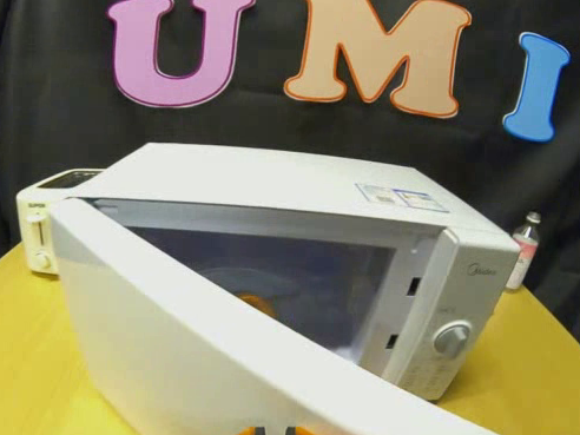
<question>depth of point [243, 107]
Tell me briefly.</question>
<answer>Approximately 69.1 cm.</answer>
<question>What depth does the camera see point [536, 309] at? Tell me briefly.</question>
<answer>I'd say 60.9 cm.</answer>
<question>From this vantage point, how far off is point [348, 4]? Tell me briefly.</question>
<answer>I'd say 58.0 cm.</answer>
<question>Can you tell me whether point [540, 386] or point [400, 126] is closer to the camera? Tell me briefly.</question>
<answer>Point [540, 386] is closer to the camera.</answer>
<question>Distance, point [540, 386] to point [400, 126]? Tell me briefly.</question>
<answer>Estimated: 56.2 cm.</answer>
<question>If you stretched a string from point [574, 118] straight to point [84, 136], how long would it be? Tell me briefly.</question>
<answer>It comes to 106.7 cm.</answer>
